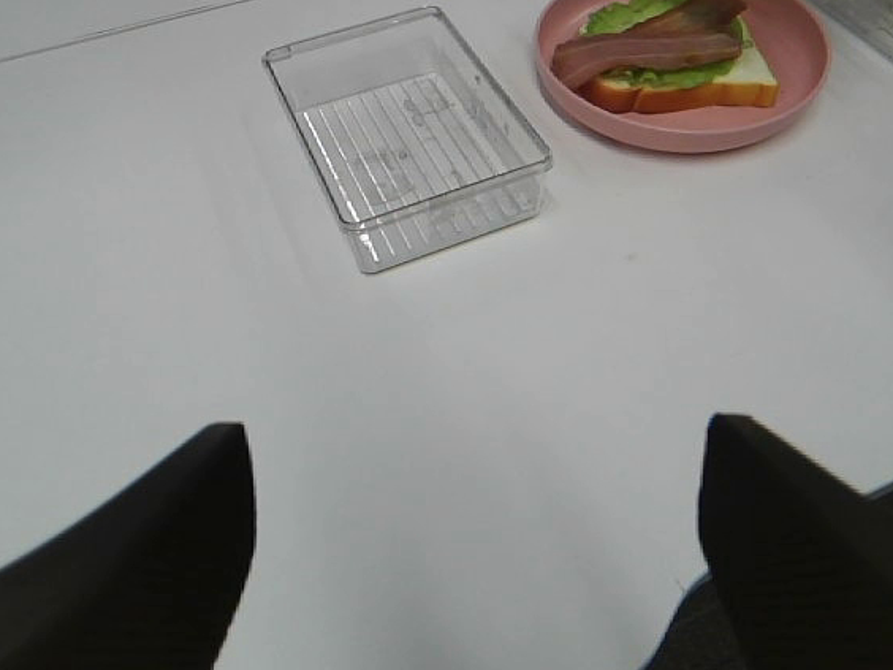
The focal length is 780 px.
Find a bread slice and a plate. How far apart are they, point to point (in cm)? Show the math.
Bread slice: pixel (749, 84), depth ~ 54.3 cm
Plate: pixel (787, 32), depth ~ 58.7 cm
Gap in the image plane ~ 6.5 cm
Depth gap = 58.7 - 54.3 = 4.4 cm
Distance = sqrt(gap in the image plane**2 + depth gap**2) = sqrt(6.5**2 + 4.4**2) = 7.8 cm
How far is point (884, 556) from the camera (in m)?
0.079
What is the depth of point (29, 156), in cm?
55.5
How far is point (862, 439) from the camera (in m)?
0.392
